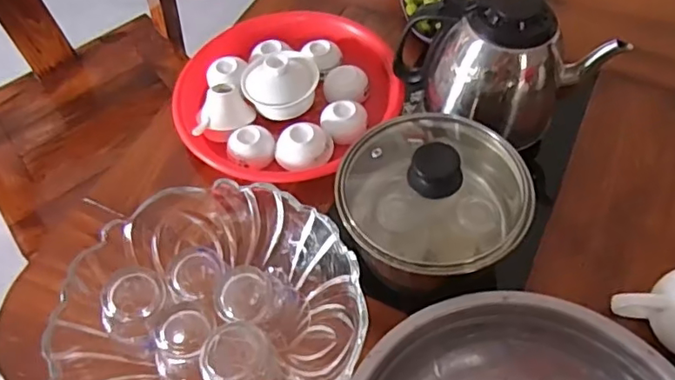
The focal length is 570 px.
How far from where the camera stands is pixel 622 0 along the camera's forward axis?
0.717m

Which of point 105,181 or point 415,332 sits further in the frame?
point 105,181

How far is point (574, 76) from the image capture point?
1.796 feet

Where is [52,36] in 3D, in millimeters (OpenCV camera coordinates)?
(-603, -326, 1196)

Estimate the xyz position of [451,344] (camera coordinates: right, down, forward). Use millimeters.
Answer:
(91, 124, 462)

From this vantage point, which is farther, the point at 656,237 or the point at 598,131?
the point at 598,131

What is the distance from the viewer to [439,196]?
47.2 centimetres

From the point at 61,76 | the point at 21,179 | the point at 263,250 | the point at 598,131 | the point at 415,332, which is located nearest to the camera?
the point at 415,332

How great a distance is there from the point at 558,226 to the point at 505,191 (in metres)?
0.066

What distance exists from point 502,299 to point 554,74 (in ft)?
0.759

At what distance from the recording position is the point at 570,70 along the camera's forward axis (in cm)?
54.9

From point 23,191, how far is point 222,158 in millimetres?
631

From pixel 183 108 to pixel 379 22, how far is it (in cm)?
28.4

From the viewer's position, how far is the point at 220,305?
405 millimetres

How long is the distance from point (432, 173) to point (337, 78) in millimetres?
243

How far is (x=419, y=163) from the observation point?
1.513ft

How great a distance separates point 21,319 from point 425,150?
16.19 inches

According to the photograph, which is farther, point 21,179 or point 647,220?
point 21,179

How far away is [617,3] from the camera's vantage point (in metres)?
0.721

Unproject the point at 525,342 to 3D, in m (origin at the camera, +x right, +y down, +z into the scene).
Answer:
(0.149, 0.121, 0.459)

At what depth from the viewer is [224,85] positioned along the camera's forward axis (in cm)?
64.1

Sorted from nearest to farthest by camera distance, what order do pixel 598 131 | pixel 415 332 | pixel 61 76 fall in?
pixel 415 332 → pixel 598 131 → pixel 61 76

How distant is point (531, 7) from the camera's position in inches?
20.26
